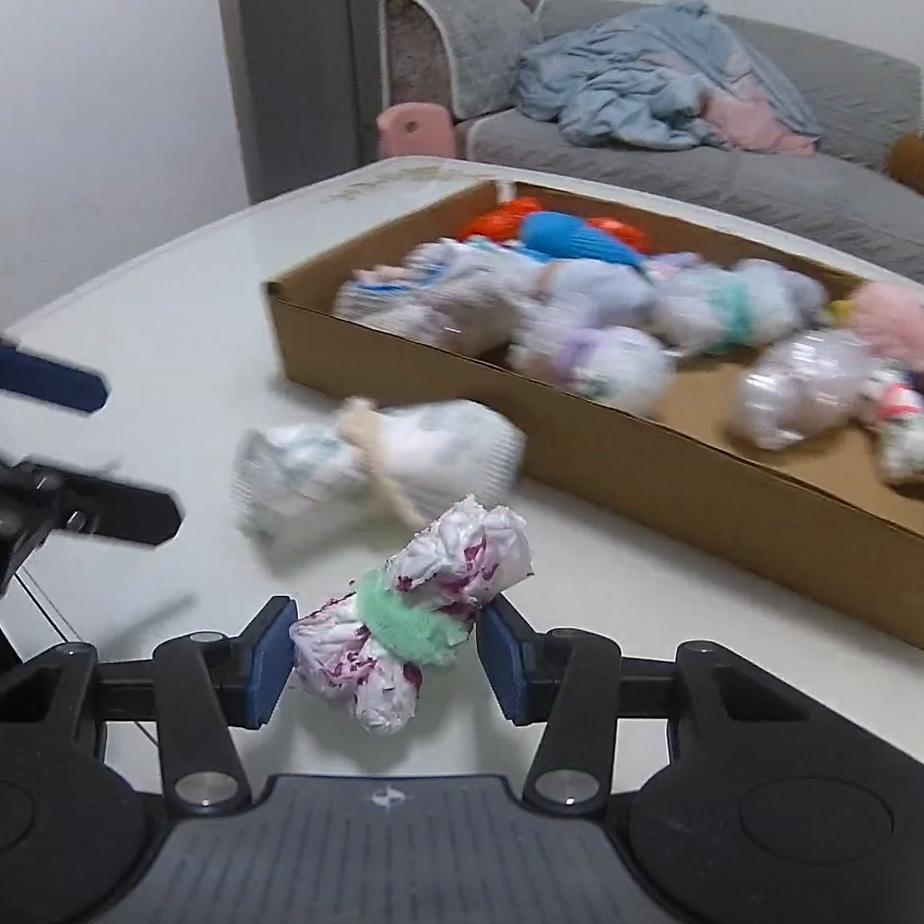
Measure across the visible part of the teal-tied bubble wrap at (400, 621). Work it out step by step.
Physical span ≈ 2.5 cm
Edge pixels: (356, 593), (455, 655)
Apparent span = √((455 - 356)² + (655 - 593)²) = 117 px
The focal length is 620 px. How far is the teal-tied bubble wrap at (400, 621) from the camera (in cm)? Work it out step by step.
Depth = focal length · physical span / apparent span = 620 · 2.5 / 117 = 13.2 cm
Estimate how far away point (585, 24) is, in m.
1.348
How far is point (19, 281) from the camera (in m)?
1.082
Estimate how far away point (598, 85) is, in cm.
111.8
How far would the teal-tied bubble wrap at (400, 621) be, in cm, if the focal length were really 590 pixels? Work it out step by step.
Depth = focal length · physical span / apparent span = 590 · 2.5 / 117 = 12.6 cm
